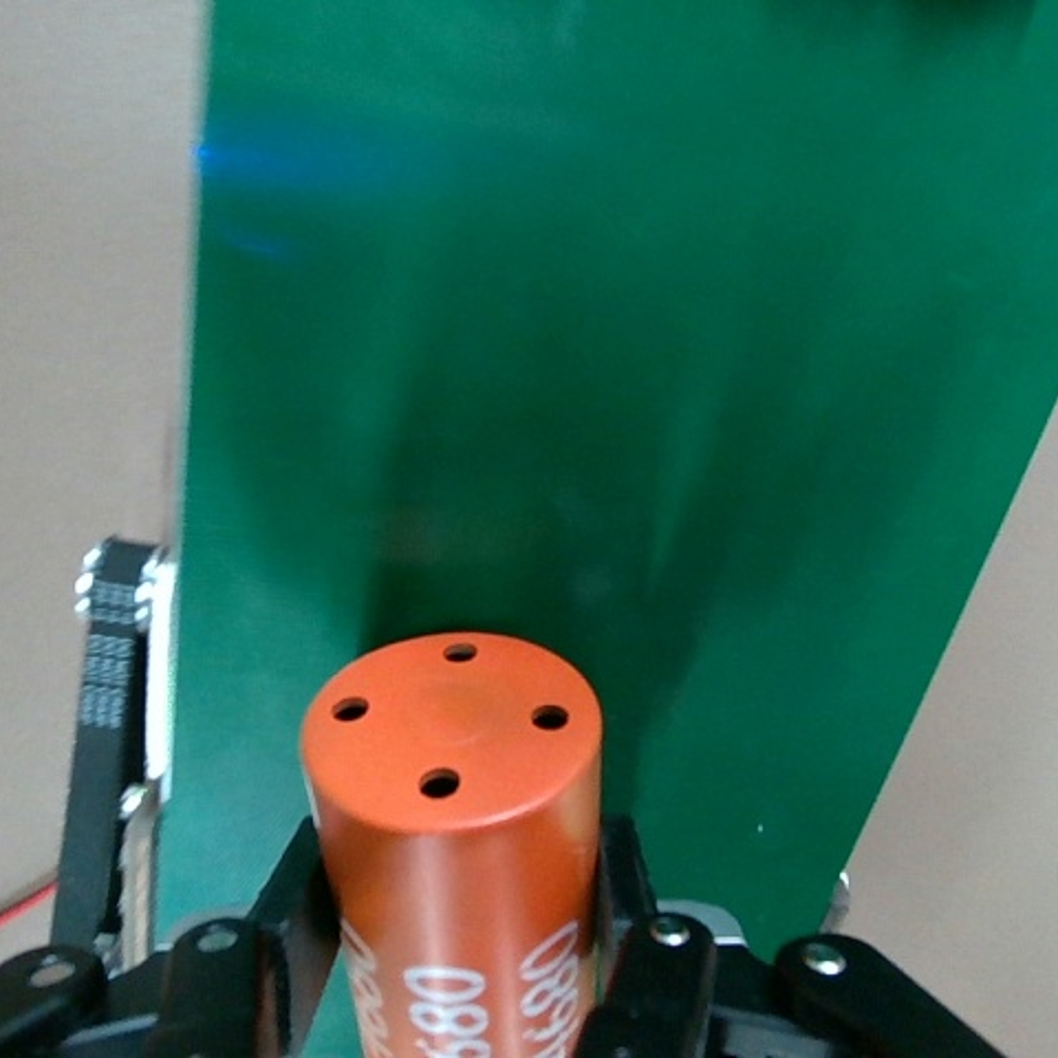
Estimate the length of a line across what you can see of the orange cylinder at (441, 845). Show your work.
True size ≈ 4.1 cm
Edges: (320, 845), (596, 845)
Size in the image = 596 − 320 = 276 px
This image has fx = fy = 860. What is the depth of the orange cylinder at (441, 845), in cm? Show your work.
Distance = focal length × true size / size in the image = 860 × 4.1 / 276 = 12.8 cm
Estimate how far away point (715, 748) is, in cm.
17.4
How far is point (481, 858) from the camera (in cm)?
11.6
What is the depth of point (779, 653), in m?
0.165
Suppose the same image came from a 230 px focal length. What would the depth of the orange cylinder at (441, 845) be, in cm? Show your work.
Distance = focal length × true size / size in the image = 230 × 4.1 / 276 = 3.4 cm
